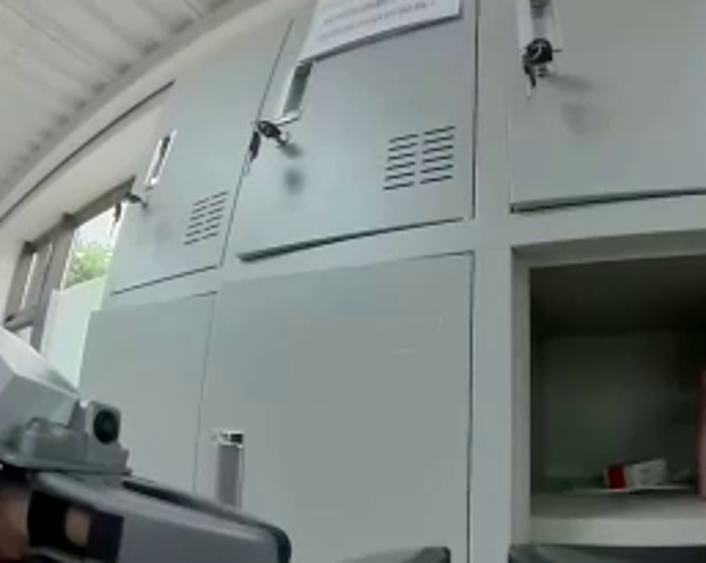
Q1. In this picture, how far from the camera is point <539, 525>?
A1. approximately 0.264 meters

Q2. Which object, point <402, 506> or point <688, 451>, has more distance to the camera?
A2. point <688, 451>

Q3. Give me the direct distance from point <688, 451> to point <693, 303>.
A3. approximately 0.240 meters

Q4. Work out whether point <693, 303> or point <402, 503> is the more distant one.
A4. point <693, 303>

